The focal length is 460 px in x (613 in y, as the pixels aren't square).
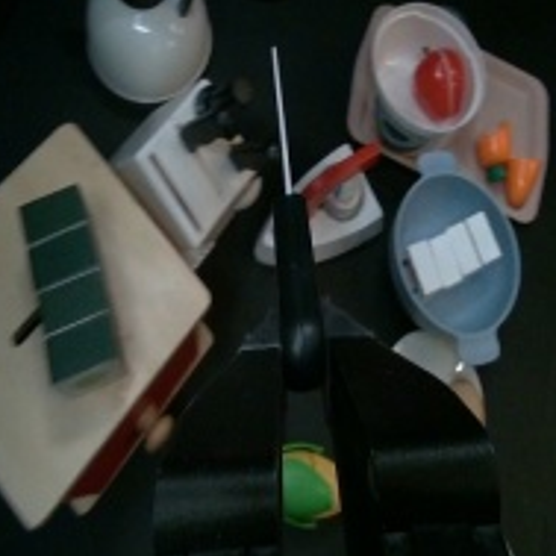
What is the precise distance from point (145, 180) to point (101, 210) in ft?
0.11

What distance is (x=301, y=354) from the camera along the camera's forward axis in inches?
4.40

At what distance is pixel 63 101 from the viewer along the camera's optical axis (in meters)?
0.44

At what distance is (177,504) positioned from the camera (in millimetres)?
71

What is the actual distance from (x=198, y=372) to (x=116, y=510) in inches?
3.98

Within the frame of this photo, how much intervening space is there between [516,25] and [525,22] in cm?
1.3

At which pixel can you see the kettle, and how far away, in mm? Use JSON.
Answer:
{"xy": [133, 16], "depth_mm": 401}

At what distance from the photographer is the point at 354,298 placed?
1.417 ft

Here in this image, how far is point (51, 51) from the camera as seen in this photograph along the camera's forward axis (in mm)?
448

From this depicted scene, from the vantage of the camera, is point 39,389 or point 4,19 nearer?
point 39,389

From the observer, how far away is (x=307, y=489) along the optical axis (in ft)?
1.16

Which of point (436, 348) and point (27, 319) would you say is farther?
point (436, 348)

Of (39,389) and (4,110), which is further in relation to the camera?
(4,110)

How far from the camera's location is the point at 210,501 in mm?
71

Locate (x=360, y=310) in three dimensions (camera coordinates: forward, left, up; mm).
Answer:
(430, -77, -23)

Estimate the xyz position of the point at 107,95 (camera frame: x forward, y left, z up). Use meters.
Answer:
(0.444, 0.165, 0.132)

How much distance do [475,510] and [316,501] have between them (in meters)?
0.30

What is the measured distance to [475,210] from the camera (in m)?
0.43
